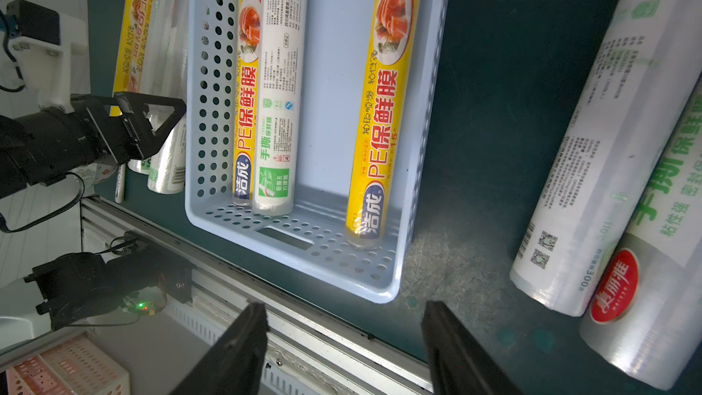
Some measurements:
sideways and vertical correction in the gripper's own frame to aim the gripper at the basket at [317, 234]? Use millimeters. Move the gripper 22 millimeters to the left and 90 millimeters down.
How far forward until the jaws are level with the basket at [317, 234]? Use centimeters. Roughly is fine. Something like 16 centimeters.
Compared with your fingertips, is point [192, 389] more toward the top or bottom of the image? Point [192, 389] is closer to the bottom edge than the fingertips.
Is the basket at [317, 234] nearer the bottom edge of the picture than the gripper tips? No.
